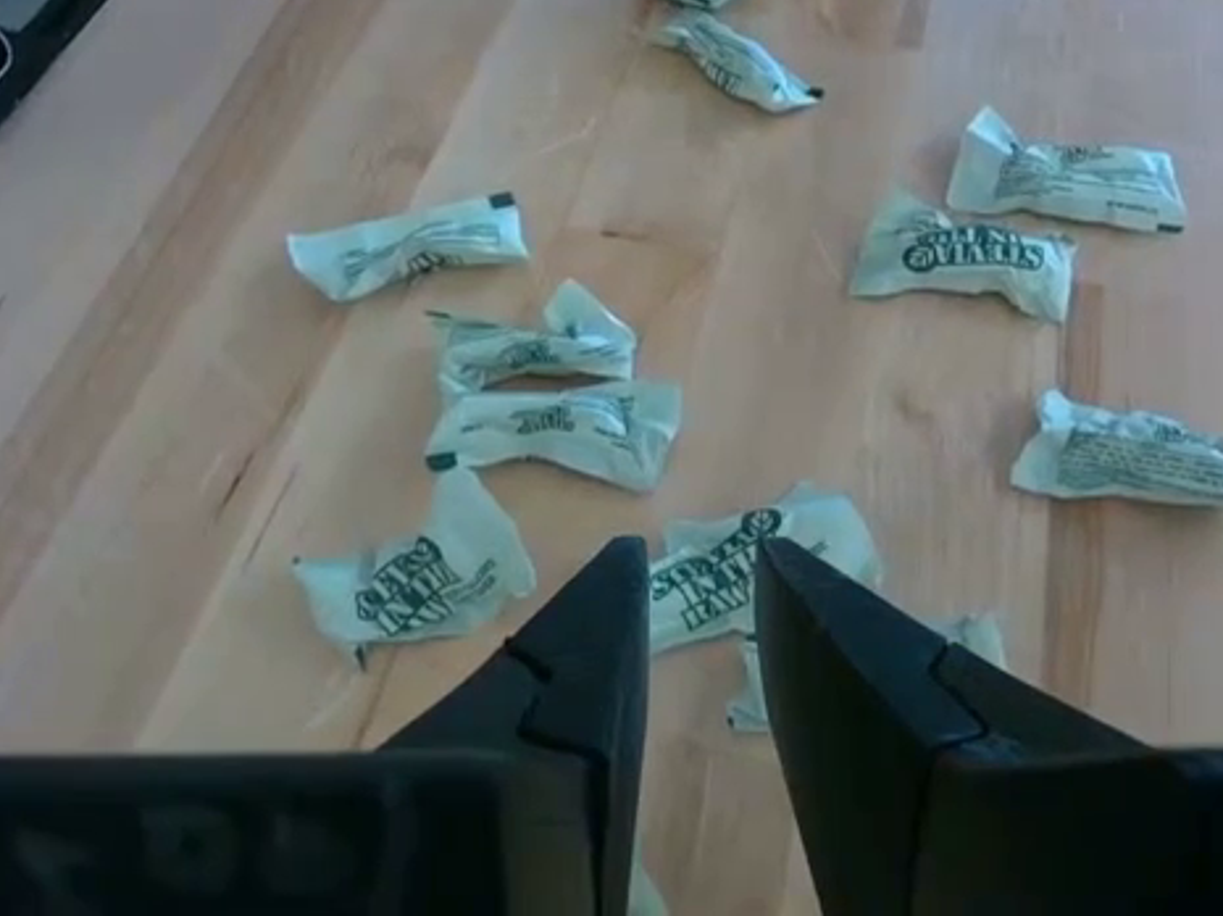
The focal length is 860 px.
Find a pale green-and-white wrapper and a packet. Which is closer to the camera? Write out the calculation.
Pale green-and-white wrapper: pixel (1105, 454), depth: about 18.7 cm
Packet: pixel (1090, 182), depth: about 22.4 cm
Compare the depths: 18.7 < 22.4
Closer to the camera: pale green-and-white wrapper
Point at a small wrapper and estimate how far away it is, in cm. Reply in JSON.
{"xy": [732, 59], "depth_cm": 25.5}
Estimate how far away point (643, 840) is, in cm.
16.2
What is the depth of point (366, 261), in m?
0.22
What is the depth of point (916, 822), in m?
0.07
